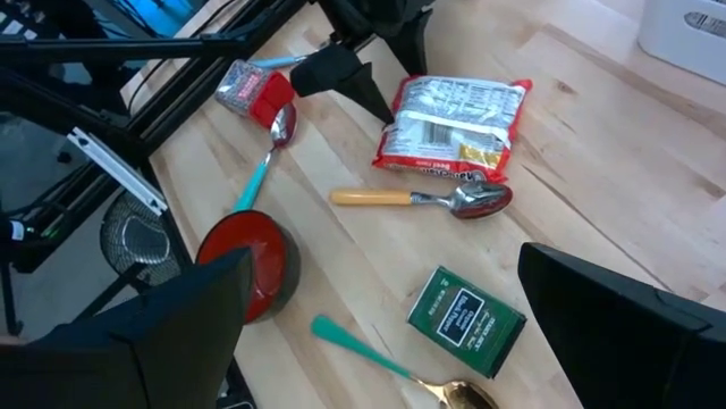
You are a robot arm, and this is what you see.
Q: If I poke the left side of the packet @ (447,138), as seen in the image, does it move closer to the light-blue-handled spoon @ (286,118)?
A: no
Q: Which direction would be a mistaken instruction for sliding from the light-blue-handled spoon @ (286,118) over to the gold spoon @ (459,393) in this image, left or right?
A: left
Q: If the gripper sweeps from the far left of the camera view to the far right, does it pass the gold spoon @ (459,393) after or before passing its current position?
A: after
